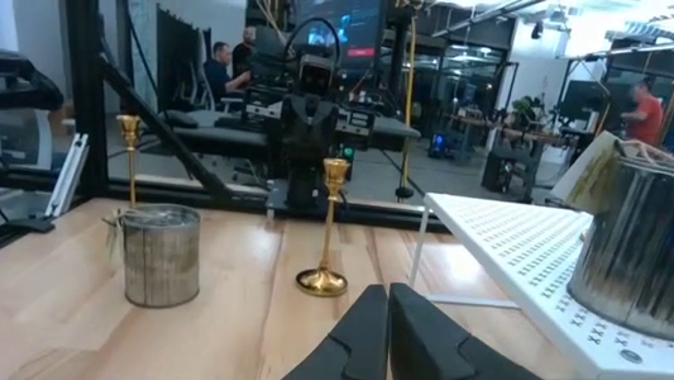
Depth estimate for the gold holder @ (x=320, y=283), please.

~51.0 cm

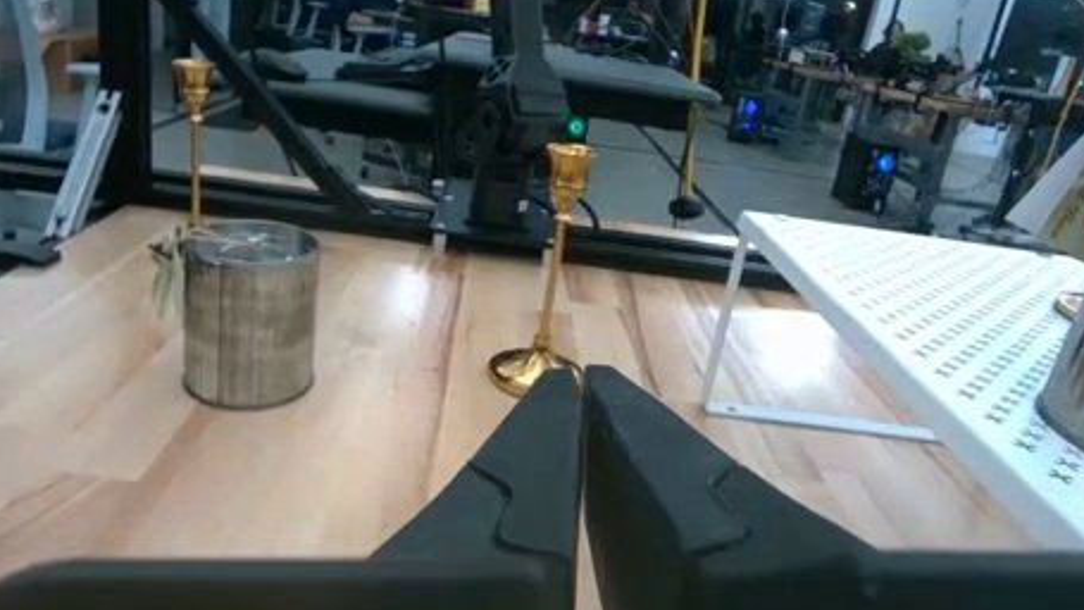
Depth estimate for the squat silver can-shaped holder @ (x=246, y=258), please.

~42.5 cm

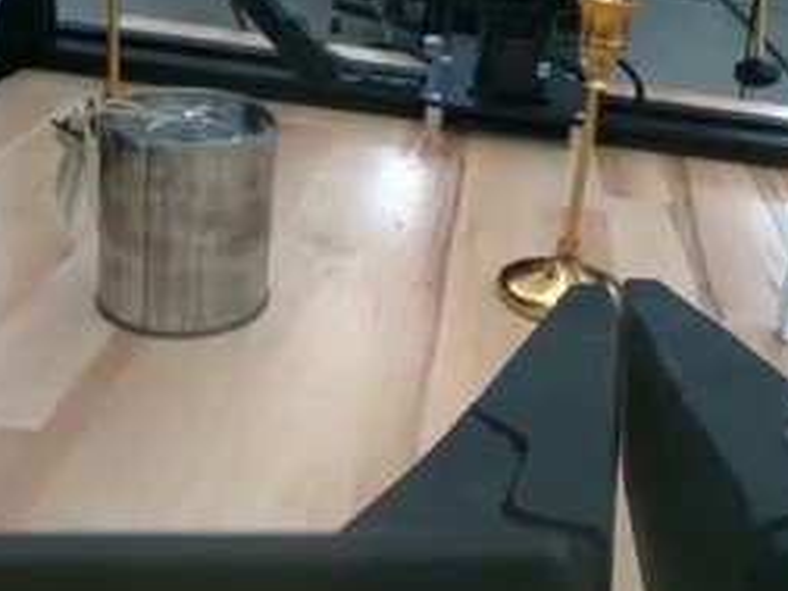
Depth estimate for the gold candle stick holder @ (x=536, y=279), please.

~52.7 cm

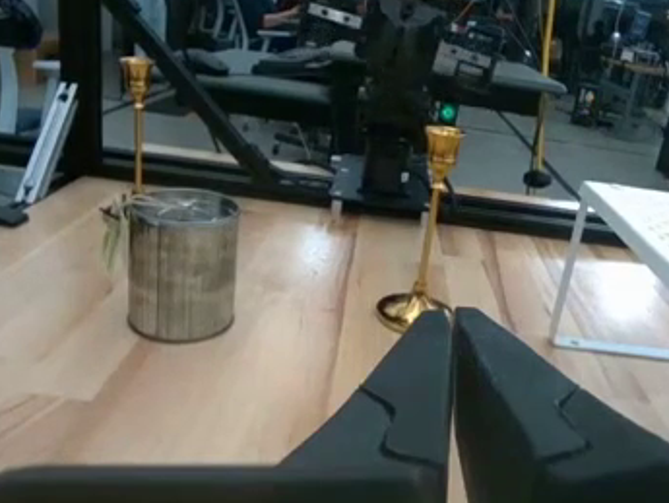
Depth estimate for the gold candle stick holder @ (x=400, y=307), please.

~53.1 cm

